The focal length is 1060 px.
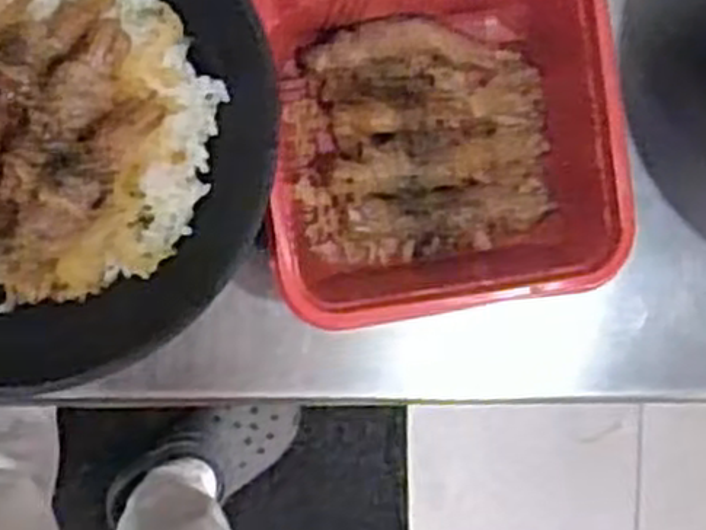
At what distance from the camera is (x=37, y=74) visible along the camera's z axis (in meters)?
0.344

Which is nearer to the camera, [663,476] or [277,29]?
[277,29]

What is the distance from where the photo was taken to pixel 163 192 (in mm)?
376

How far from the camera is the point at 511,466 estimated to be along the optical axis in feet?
4.290

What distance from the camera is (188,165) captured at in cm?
37.9

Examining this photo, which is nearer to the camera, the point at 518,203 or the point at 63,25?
the point at 63,25

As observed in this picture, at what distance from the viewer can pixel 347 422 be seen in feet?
4.145

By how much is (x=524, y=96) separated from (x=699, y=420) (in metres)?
1.051

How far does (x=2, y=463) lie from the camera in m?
0.762

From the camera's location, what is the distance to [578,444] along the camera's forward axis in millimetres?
1336

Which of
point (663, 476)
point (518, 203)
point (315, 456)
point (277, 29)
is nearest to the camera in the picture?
point (277, 29)

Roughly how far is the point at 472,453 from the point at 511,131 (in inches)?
35.21

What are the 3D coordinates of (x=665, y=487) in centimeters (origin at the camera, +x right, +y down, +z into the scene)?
(39.1, 27.8, 139.3)

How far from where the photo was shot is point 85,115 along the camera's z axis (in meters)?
0.347

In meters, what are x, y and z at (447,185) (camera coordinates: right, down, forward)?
(0.037, -0.032, 0.425)

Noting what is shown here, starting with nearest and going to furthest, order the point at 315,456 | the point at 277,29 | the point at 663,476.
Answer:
the point at 277,29 → the point at 315,456 → the point at 663,476

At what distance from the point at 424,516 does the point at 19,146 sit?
1.021 metres

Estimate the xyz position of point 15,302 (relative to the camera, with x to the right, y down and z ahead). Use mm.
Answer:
(-126, 14, 385)

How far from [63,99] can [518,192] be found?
0.198m

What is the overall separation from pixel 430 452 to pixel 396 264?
0.871 metres

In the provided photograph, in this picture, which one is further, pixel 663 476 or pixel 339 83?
pixel 663 476

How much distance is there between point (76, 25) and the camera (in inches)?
13.85

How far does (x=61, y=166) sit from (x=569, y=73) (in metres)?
0.205
